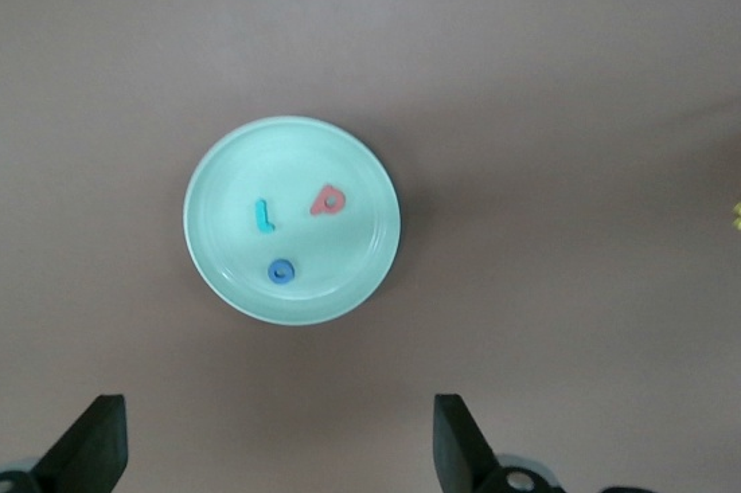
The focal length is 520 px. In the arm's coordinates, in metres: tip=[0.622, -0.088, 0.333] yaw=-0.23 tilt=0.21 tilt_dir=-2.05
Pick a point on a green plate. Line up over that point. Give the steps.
Green plate: at (296, 157)
Spot straight below the gripper: (321, 172)
Gap right in the picture ≈ -0.023 m
Gap up in the picture ≈ 0.014 m
Picture right, in the arm's axes = (cos(yaw), sin(yaw)) = (cos(-0.23), sin(-0.23)) = (0.974, -0.228)
Picture up, in the arm's axes = (-sin(yaw), cos(yaw)) = (0.228, 0.974)
Move = gap right * picture right + gap up * picture up = -0.023 * (0.974, -0.228) + 0.014 * (0.228, 0.974) = (-0.019, 0.019) m
Target = tip + move = (0.622, -0.088) + (-0.019, 0.019) = (0.603, -0.069) m
Length of the move = sqrt((-0.019)^2 + 0.019^2) = 0.027 m
Lined up already (within 0.02 m)? 0.027 >= 0.02, so no
